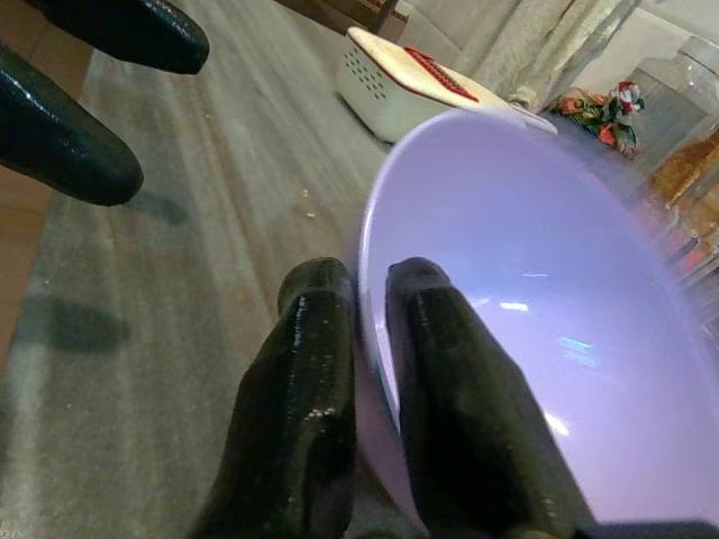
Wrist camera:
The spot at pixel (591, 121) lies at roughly 23.1 inches from the camera.
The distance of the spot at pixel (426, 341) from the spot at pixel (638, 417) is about 5.5 inches.
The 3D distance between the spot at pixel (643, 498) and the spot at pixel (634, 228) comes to 3.7 inches.
